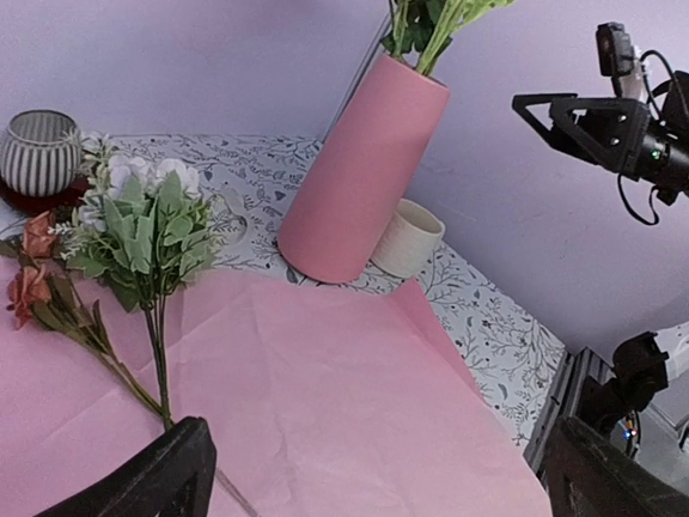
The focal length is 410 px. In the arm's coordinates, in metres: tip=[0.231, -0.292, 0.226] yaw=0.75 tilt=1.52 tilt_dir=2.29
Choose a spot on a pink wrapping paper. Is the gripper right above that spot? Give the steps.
Pink wrapping paper: at (347, 424)
Going straight down, the gripper lands: below the image
Error right in the image ≈ 0.079 m
Error up in the image ≈ 0.166 m
Image right, in the arm's axes = (cos(yaw), sin(yaw)) = (cos(0.75), sin(0.75)) = (0.732, 0.682)
Image up, in the arm's axes = (-sin(yaw), cos(yaw)) = (-0.682, 0.732)
Move = error right × image right + error up × image up = 0.079 × (0.732, 0.682) + 0.166 × (-0.682, 0.732) = (-0.055, 0.175) m
Goal = tip + move = (0.231, -0.292) + (-0.055, 0.175) = (0.176, -0.117) m
Distance to move = √((-0.055)² + 0.175²) = 0.183 m
Lined up (within 0.02 m)? 0.183 ≥ 0.02, so no
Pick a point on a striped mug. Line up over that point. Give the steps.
Striped mug: at (41, 148)
Going straight down, the gripper lands: below the image
Error right in the image ≈ -0.311 m
Error up in the image ≈ 0.253 m
Image right, in the arm's axes = (cos(yaw), sin(yaw)) = (cos(0.75), sin(0.75)) = (0.732, 0.682)
Image up, in the arm's axes = (-sin(yaw), cos(yaw)) = (-0.682, 0.732)
Move = error right × image right + error up × image up = -0.311 × (0.732, 0.682) + 0.253 × (-0.682, 0.732) = (-0.400, -0.027) m
Goal = tip + move = (0.231, -0.292) + (-0.400, -0.027) = (-0.169, -0.319) m
Distance to move = √((-0.400)² + (-0.027)²) = 0.401 m
Already lined up (within 0.02 m)? 0.401 ≥ 0.02, so no
